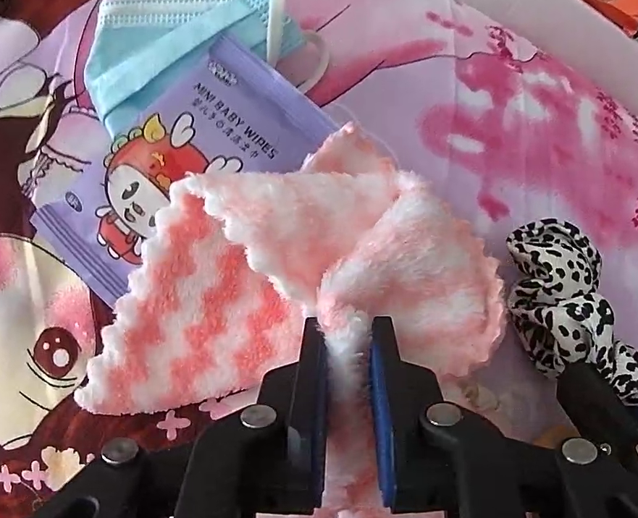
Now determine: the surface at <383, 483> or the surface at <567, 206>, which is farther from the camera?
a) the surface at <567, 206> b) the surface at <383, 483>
a
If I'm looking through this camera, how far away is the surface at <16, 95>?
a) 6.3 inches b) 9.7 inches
a
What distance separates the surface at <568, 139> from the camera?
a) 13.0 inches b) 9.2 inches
b
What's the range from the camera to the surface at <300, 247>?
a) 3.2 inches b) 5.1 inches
b
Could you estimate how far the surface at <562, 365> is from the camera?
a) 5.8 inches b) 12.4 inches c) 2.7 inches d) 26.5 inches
a
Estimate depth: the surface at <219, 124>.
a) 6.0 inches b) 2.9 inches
a
